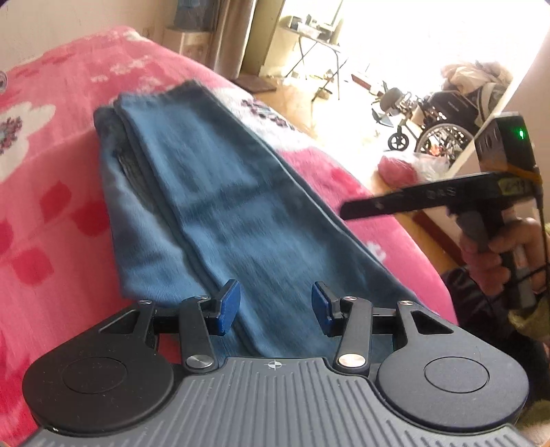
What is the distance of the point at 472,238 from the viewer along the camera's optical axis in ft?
0.597

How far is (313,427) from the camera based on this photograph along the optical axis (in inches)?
1.61

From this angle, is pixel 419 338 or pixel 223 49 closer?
pixel 419 338

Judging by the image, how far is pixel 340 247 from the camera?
9.65 inches

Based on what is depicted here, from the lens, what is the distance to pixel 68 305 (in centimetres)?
14.4

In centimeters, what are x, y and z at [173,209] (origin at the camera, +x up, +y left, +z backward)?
(1.2, 8.6, -20.2)

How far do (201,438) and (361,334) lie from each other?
0.188 feet

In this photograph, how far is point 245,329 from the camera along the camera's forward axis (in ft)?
0.576

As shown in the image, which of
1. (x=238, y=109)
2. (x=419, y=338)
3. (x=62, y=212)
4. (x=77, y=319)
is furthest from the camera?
(x=238, y=109)

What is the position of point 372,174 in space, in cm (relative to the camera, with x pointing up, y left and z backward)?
(28.3, -53.8, -136.0)

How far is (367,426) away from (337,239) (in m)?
0.216

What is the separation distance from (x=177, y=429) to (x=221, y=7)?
5.871 ft

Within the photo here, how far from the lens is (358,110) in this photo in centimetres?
193.5

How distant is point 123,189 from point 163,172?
4.0 centimetres

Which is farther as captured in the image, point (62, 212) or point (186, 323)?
point (62, 212)

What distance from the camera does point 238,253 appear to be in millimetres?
209

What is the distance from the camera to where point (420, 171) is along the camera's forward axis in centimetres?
119.5

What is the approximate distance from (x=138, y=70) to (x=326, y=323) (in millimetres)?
541

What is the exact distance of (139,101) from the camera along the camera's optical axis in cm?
25.3

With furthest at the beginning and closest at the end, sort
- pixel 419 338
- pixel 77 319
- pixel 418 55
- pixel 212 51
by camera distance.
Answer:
pixel 418 55
pixel 212 51
pixel 77 319
pixel 419 338

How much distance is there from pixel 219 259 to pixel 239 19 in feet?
5.405

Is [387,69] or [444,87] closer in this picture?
[444,87]

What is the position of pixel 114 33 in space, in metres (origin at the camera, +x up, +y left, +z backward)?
(0.625, 0.532, -0.533)
